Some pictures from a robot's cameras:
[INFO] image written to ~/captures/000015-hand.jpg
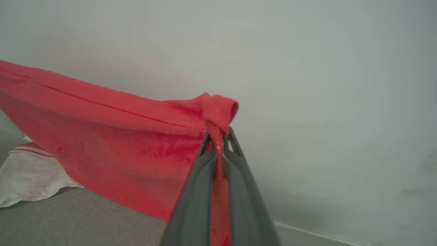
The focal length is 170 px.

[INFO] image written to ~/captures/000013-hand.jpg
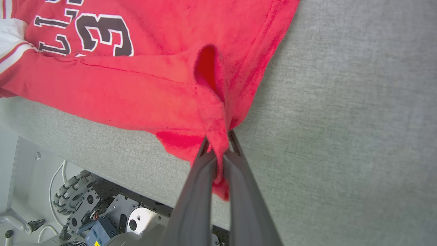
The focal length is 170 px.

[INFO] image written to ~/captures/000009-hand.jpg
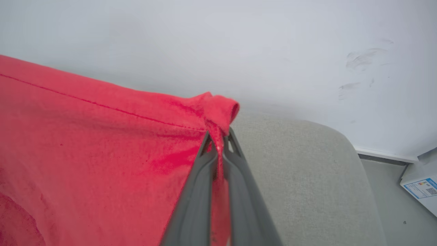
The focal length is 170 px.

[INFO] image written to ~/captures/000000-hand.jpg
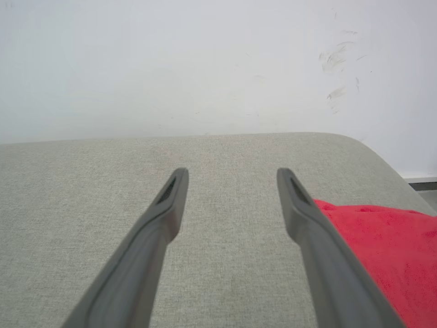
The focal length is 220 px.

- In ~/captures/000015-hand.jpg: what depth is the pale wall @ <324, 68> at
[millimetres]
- Roughly 213 mm.
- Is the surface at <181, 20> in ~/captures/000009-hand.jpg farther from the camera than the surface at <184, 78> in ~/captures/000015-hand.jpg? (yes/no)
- Yes.
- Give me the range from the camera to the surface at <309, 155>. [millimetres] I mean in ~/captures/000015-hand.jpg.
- Roughly 302 mm.
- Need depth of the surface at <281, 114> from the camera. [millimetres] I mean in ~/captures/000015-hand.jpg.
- Roughly 263 mm.
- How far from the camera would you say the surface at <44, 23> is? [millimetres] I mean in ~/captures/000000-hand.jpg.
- Roughly 486 mm.
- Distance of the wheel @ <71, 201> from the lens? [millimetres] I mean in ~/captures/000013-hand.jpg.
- Roughly 483 mm.
